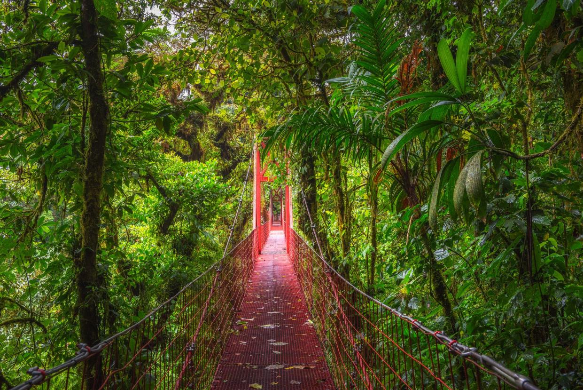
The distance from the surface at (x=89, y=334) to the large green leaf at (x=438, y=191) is 5.04 metres.
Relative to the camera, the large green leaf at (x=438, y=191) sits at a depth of 4.98 metres.
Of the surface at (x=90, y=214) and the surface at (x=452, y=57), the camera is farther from the surface at (x=90, y=214).
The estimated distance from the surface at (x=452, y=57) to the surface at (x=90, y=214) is 5.28 metres.
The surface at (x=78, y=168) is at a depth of 6.60 metres.
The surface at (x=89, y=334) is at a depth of 6.17 metres.
